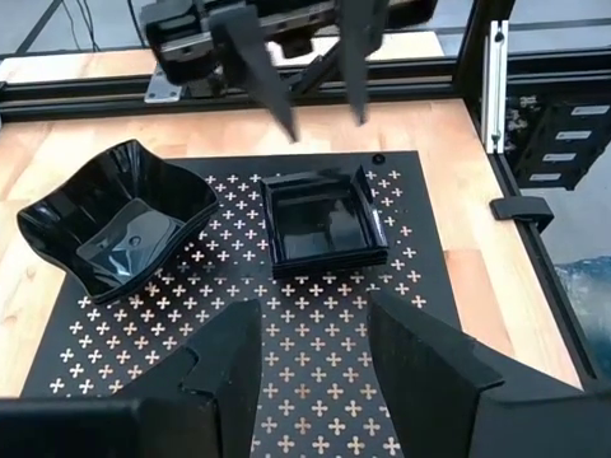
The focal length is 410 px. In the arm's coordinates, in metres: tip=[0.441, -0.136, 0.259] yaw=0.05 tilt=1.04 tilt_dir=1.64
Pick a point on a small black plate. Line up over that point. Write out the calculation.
Small black plate: at (323, 227)
Spot straight below the gripper: (303, 422)
Error right in the image: about 0.016 m
Error up in the image: about 0.096 m
Image right, in the arm's axes = (cos(yaw), sin(yaw)) = (cos(0.05), sin(0.05)) = (0.999, 0.050)
Image up, in the arm's axes = (-sin(yaw), cos(yaw)) = (-0.050, 0.999)
Move = error right * image right + error up * image up = 0.016 * (0.999, 0.050) + 0.096 * (-0.050, 0.999) = (0.011, 0.097) m
New position = tip + move = (0.441, -0.136) + (0.011, 0.097) = (0.452, -0.039) m
Distance to move = sqrt(0.011^2 + 0.097^2) = 0.098 m
Lined up already (within 0.02 m)? 0.098 >= 0.02, so no
